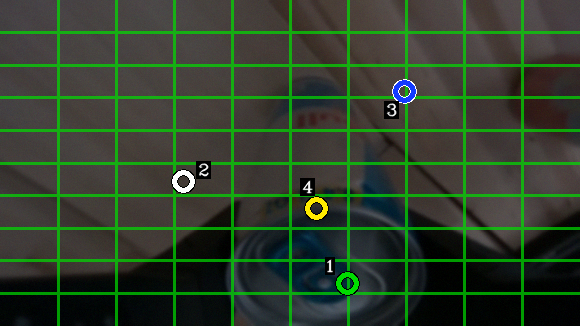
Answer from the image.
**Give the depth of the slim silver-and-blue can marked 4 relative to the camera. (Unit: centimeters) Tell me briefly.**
That's 6.5cm.

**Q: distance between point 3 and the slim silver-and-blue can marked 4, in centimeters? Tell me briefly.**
Straight line: 21.6cm.

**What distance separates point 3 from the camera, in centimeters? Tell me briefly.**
Roughly 24.9cm from the viewpoint.

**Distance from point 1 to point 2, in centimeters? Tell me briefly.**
It's about 17.2cm.

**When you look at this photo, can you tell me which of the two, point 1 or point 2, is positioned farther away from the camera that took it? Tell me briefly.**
My answer is point 2.

